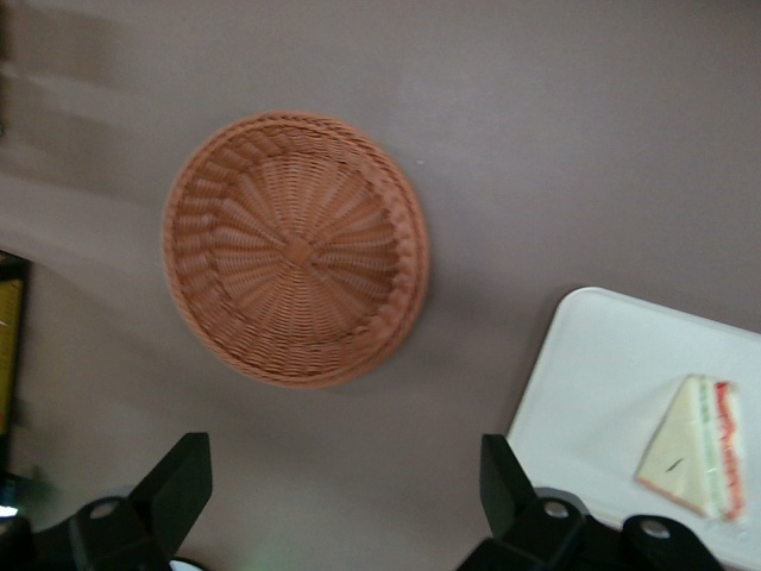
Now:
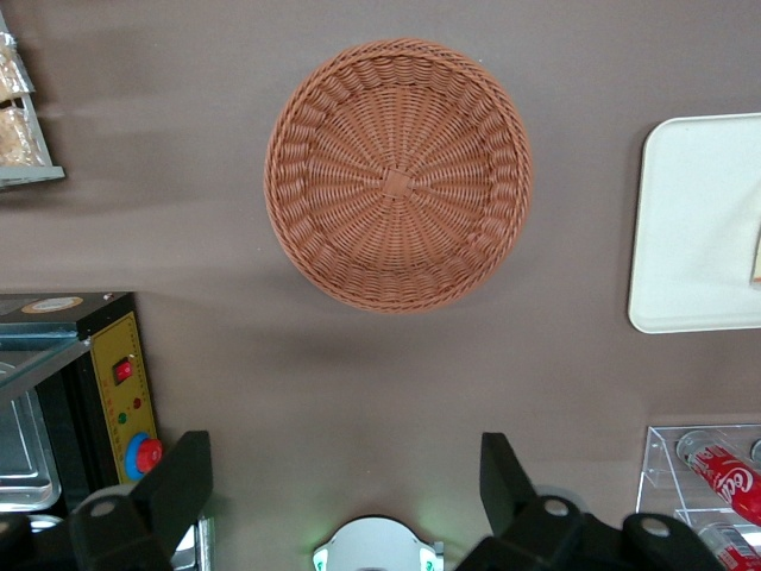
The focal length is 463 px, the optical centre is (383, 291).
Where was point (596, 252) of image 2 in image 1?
[483, 390]
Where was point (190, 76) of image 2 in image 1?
[142, 82]
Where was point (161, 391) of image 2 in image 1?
[28, 363]
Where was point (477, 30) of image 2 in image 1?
[425, 132]
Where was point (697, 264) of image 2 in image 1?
[583, 441]
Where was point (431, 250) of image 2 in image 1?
[316, 328]
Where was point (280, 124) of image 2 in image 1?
[193, 158]
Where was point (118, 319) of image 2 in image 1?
[1, 281]
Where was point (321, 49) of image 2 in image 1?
[270, 99]
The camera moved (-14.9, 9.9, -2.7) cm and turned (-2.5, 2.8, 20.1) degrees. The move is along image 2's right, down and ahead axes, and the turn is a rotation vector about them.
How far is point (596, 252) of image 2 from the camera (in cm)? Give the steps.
Match in image 1: (483, 390)
Lens distortion: small
Corrected for the turn = (483, 390) rotated by (2.5, -2.8, -20.1) degrees = (483, 333)
Parallax in x = 483 − 596 = -113 px
Pixels from centre = 483 − 383 = 100 px
Depth = (focal length × move right − pixels from centre × move ahead) ÷ parallax = (463 × (-14.9) − 100 × (-2.7)) ÷ (-113) = (-6898.7 − (-270)) ÷ (-113) = -6628.7 ÷ (-113) = 58.7 cm
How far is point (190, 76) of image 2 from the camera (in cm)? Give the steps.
Match in image 1: (142, 82)
Lens distortion: small
Corrected for the turn = (142, 82) rotated by (2.5, -2.8, -20.1) degrees = (44, 156)
Parallax in x = 44 − 190 = -146 px
Pixels from centre = 44 − 383 = -339 px
Depth = (focal length × move right − pixels from centre × move ahead) ÷ parallax = (463 × (-14.9) − (-339) × (-2.7)) ÷ (-146) = (-6898.7 − 915.3) ÷ (-146) = -7814 ÷ (-146) = 53.5 cm
